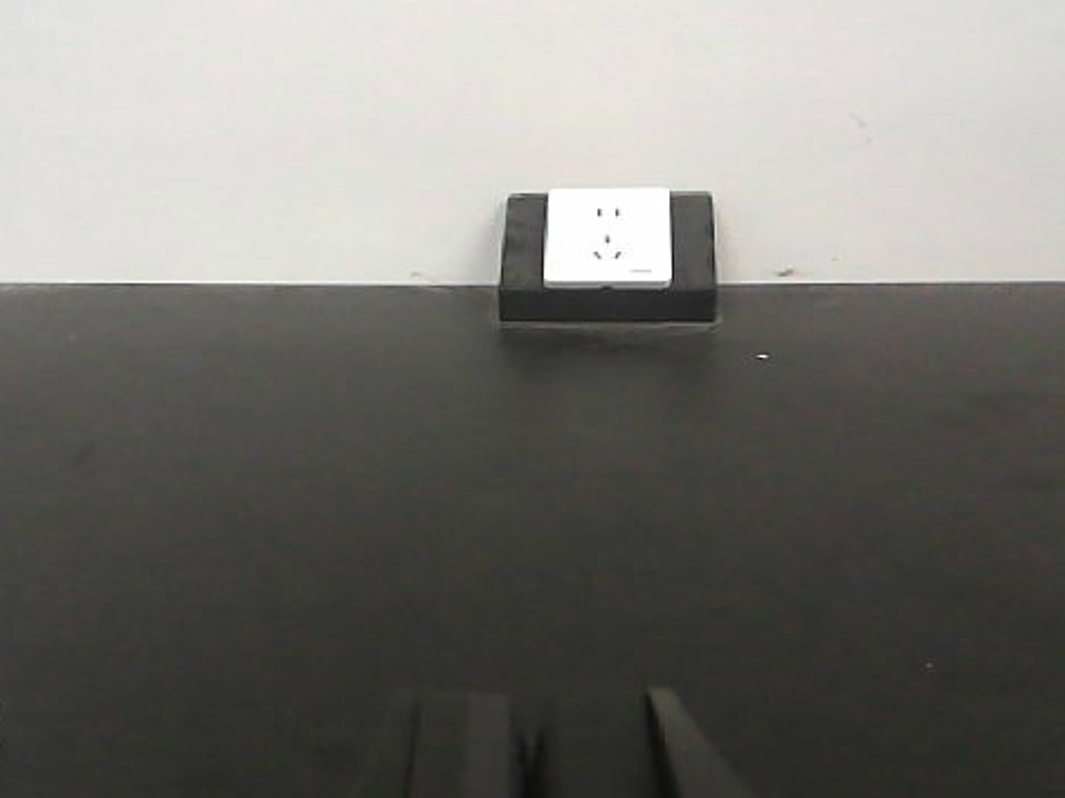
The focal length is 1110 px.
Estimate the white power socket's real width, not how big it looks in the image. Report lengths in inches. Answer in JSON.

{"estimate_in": 3.4}

